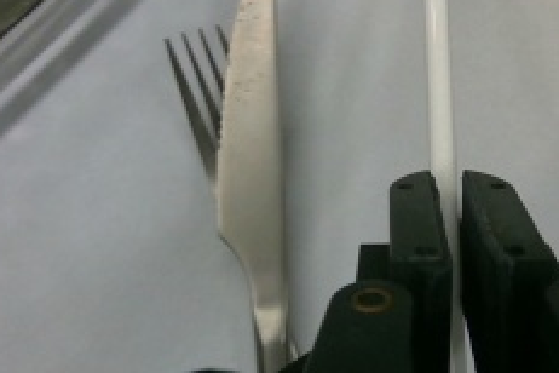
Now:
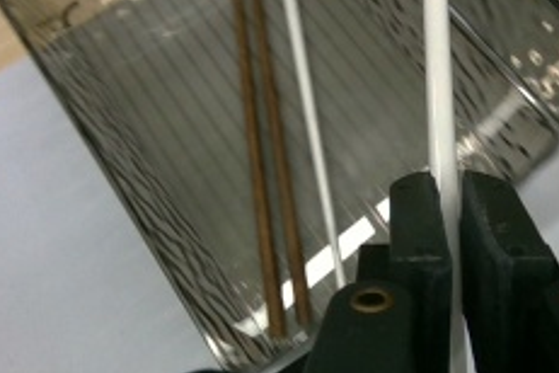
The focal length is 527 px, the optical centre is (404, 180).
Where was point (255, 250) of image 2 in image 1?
out of view
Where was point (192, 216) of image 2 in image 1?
out of view
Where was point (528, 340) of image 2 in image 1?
on the gripper
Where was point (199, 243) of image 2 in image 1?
out of view
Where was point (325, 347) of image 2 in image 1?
on the gripper
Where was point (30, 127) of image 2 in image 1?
out of view
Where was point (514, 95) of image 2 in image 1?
out of view
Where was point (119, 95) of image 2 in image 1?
out of view
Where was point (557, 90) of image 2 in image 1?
out of view
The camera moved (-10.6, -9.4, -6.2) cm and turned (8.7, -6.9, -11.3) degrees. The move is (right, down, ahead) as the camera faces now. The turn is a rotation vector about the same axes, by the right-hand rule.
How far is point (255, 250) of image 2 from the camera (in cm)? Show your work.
In image 1: out of view, so can't triangulate
Depth ≈ 26.9 cm
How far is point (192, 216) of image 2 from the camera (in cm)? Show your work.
In image 1: out of view, so can't triangulate
Depth ≈ 27.5 cm
